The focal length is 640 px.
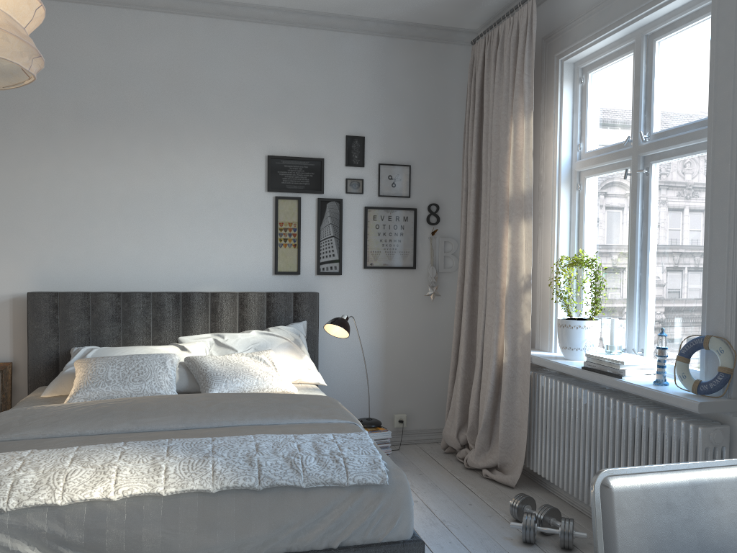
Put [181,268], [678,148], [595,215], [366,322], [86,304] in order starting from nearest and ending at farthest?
[678,148] → [595,215] → [86,304] → [181,268] → [366,322]

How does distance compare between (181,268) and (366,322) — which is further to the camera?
(366,322)

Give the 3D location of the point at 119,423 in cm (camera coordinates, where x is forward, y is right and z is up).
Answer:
(257, -100, -54)

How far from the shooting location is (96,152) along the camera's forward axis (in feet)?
12.6

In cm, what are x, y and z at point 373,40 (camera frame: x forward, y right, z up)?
(424, 3, 164)

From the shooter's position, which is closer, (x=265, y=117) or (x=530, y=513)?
(x=530, y=513)

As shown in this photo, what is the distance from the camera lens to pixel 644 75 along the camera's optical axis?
9.76 ft

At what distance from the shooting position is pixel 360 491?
206 centimetres

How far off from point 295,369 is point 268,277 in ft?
2.39

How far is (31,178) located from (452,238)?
2.66 m

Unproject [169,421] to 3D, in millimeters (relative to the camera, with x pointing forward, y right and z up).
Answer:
(2615, -815, -546)

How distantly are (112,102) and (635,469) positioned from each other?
358 centimetres

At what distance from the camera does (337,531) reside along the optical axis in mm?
2031

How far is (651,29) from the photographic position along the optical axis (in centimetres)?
291

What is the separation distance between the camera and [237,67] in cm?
402

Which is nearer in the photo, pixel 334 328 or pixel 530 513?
pixel 530 513

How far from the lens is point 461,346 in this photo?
3.96m

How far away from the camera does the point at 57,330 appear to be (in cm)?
366

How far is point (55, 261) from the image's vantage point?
3794mm

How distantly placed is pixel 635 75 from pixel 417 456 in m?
2.54

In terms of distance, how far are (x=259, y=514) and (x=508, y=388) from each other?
194 cm

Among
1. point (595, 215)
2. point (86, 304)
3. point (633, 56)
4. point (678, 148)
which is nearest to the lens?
point (678, 148)

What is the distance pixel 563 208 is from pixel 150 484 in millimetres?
2568
